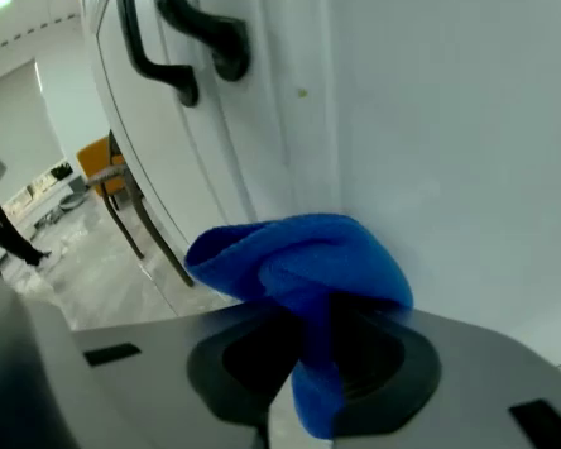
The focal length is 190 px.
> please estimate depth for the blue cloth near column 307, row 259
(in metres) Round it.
Around 0.09m
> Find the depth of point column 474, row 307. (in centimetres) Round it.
Around 6cm
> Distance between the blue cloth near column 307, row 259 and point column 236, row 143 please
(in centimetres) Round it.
Around 6cm
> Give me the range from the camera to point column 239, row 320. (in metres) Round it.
Around 0.07m
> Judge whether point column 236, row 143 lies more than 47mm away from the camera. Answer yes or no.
Yes
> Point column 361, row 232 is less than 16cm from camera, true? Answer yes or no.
Yes
